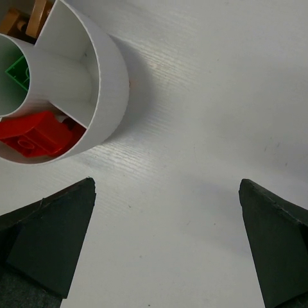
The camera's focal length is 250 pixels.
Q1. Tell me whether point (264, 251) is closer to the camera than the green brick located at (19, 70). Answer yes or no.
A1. yes

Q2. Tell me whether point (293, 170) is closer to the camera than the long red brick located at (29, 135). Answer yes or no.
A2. no

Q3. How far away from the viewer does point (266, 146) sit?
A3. 26.7 centimetres

